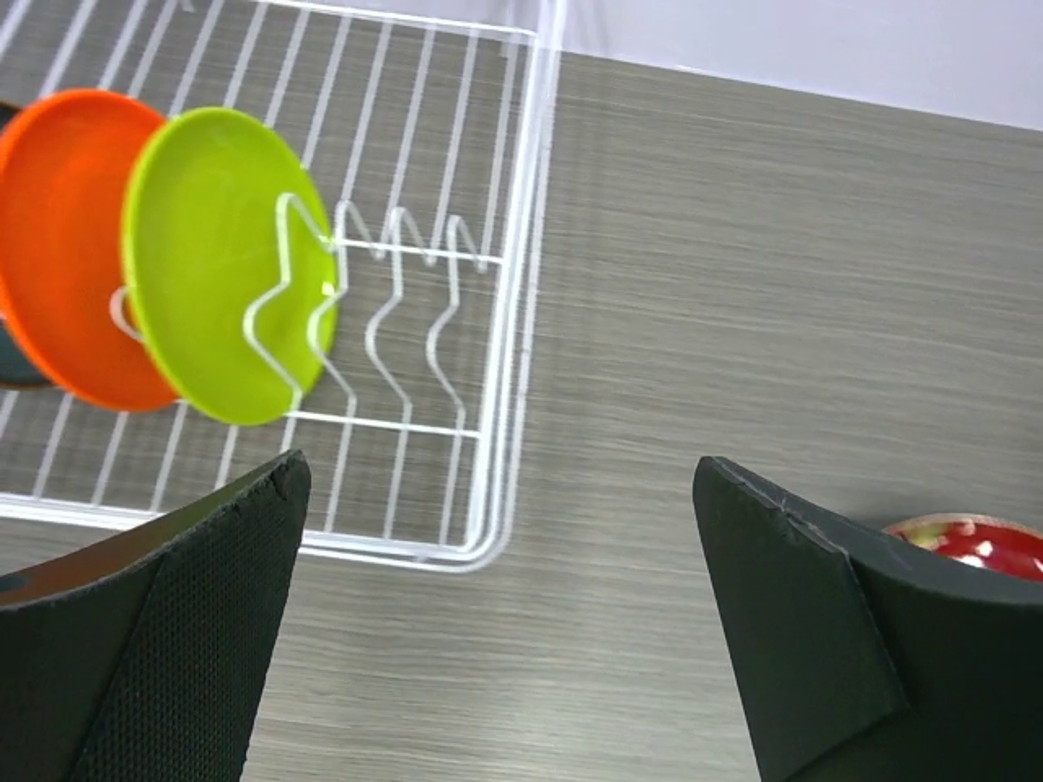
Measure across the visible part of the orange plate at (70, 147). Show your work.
Actual size ≈ 13.6 cm
Edges: (77, 90), (89, 401)
Size in the image = √((89 − 77)² + (401 − 90)²) = 311 px
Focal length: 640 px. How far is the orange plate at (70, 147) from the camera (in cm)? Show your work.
Depth = focal length × actual size ÷ size in the image = 640 × 13.6 ÷ 311 = 28.0 cm
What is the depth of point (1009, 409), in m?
0.404
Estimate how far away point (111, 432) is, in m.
0.355
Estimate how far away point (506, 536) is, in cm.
35.4
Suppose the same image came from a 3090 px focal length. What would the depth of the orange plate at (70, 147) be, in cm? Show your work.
Depth = focal length × actual size ÷ size in the image = 3090 × 13.6 ÷ 311 = 135.1 cm
